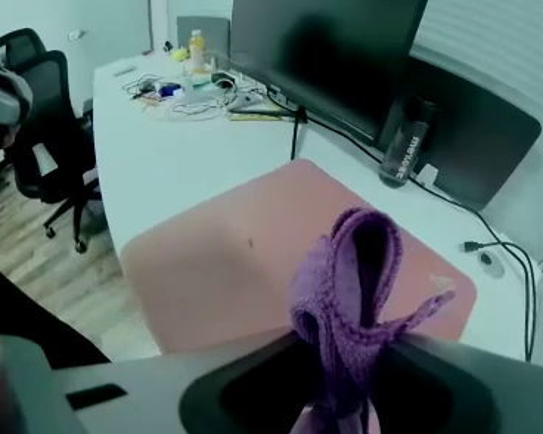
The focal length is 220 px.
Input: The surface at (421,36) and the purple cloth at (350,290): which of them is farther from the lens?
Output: the surface at (421,36)
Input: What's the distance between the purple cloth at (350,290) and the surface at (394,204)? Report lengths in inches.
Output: approximately 15.4 inches
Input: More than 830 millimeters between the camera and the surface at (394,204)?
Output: no
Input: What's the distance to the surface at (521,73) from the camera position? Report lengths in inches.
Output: approximately 7.7 inches
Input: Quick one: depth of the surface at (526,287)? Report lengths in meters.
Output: approximately 0.233 meters
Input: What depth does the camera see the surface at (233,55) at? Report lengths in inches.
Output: approximately 25.3 inches
